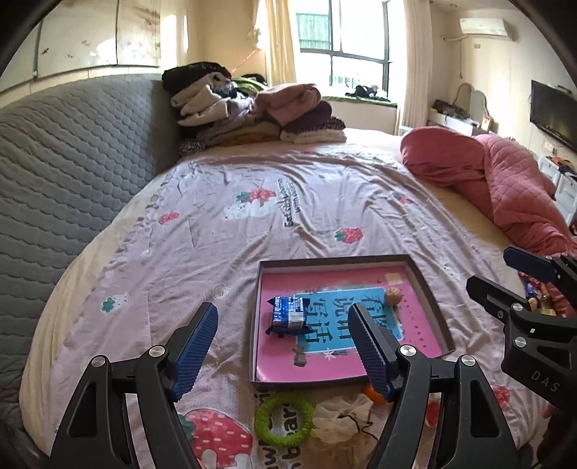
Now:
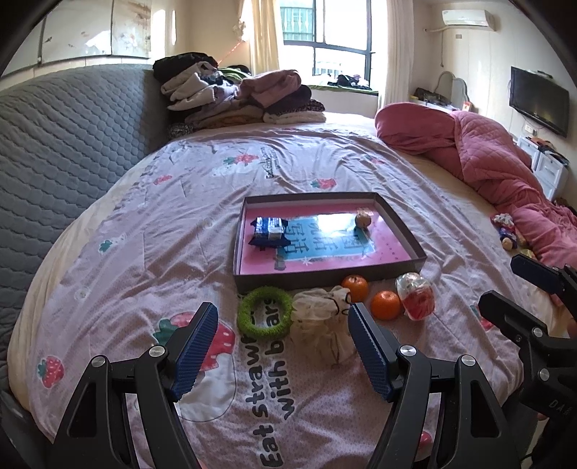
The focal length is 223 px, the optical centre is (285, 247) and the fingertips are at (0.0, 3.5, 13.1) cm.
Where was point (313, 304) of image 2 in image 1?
[334, 426]
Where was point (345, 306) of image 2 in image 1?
[366, 425]
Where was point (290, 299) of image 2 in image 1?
[310, 410]
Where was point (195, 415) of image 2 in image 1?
out of view
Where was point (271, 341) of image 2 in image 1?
[288, 447]
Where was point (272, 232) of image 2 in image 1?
[292, 321]
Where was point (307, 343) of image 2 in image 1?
[324, 456]
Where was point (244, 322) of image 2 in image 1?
[262, 431]
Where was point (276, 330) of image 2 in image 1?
[294, 442]
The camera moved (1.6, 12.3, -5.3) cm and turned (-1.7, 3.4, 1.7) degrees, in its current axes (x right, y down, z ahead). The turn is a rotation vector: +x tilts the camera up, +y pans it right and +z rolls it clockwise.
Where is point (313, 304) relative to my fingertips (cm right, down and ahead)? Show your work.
Match in image 1: (334, 426)
Lens distortion: too large to triangulate
Depth: about 23.8 cm
Right of the camera: about 3.1 cm
Down from the camera: about 6.2 cm
Offset = (right, down, depth) - fingertips = (3.1, 6.2, 23.8) - (0.0, 3.5, 13.1) = (3.1, 2.7, 10.7) cm
Between the fingers? no
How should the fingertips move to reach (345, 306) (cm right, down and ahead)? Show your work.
Match in image 1: (366, 425)
Lens distortion: too large to triangulate
Depth: about 24.0 cm
Right of the camera: about 6.9 cm
Down from the camera: about 6.7 cm
Offset = (right, down, depth) - fingertips = (6.9, 6.7, 24.0) - (0.0, 3.5, 13.1) = (6.9, 3.2, 10.9) cm
Between the fingers? no
